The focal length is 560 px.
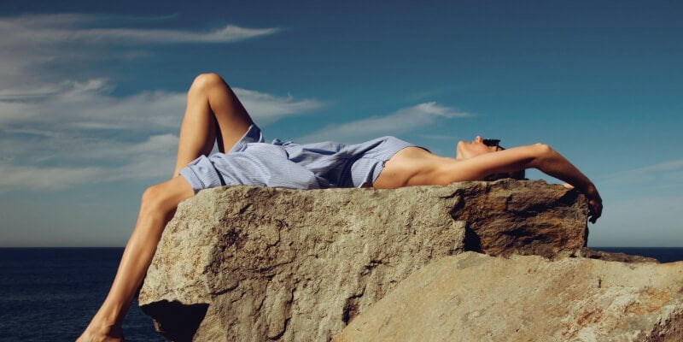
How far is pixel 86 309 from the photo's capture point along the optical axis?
163 ft

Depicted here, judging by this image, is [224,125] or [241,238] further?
[224,125]

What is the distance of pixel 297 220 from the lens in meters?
3.24

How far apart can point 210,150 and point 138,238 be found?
860 mm

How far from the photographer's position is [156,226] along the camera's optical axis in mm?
3381

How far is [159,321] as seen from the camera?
347 cm

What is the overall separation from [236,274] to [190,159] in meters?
1.03

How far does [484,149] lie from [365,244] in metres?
1.24

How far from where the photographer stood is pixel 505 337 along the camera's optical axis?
2.43 meters

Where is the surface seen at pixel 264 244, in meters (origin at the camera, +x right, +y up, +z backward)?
(-0.44, -0.42, -3.20)

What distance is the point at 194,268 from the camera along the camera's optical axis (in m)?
3.16

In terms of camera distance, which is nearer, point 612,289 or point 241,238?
point 612,289

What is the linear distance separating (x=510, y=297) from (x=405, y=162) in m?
1.30

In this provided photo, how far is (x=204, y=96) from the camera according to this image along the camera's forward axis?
3867 millimetres

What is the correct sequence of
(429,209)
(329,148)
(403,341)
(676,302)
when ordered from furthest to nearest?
(329,148) → (429,209) → (403,341) → (676,302)

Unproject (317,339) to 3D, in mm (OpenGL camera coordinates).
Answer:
(-139, -958, -3199)

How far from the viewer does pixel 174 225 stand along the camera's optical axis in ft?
10.9

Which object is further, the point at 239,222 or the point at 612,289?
the point at 239,222

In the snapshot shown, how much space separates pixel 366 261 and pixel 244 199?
78 cm

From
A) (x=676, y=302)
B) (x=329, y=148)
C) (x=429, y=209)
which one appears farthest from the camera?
(x=329, y=148)

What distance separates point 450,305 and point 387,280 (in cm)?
52

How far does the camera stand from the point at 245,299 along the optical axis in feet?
10.3

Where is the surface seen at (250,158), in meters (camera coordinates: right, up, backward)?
(-0.60, 0.08, -3.68)
